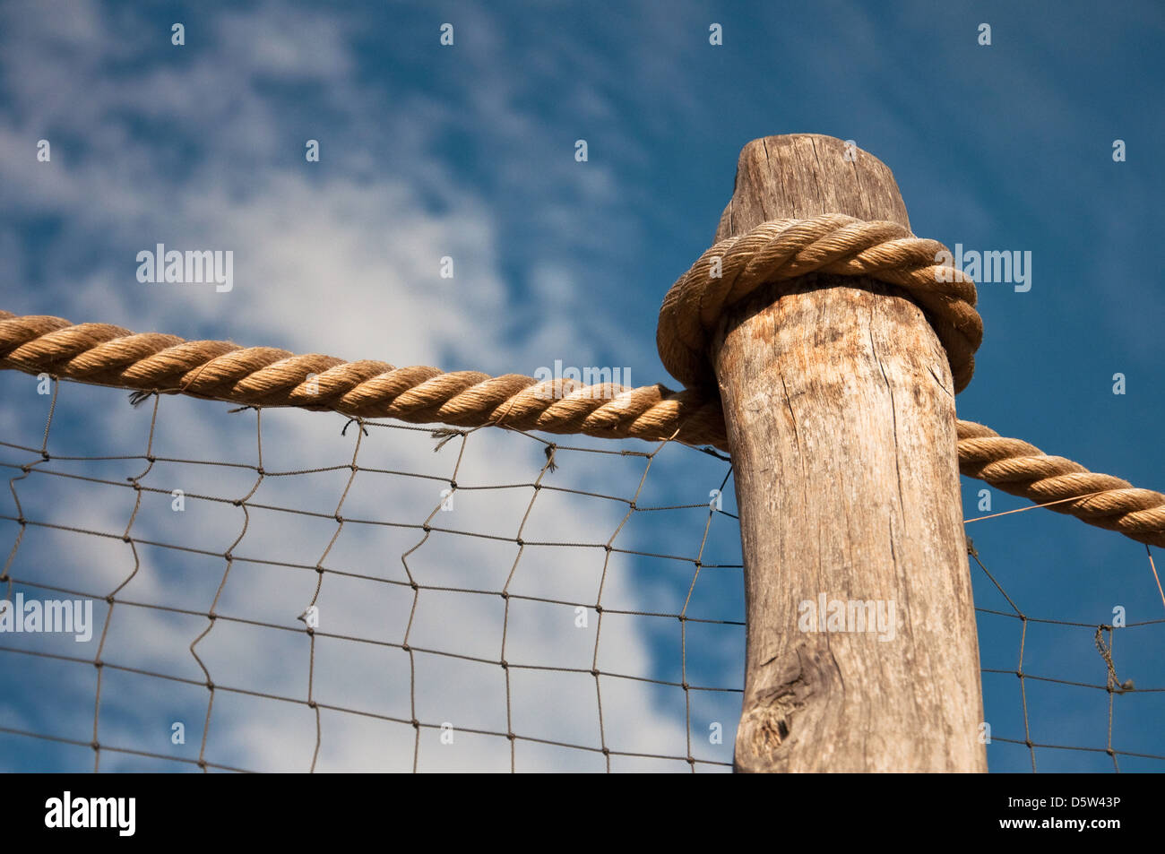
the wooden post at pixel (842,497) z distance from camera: 101.5 cm
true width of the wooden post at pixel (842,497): 14.2 cm
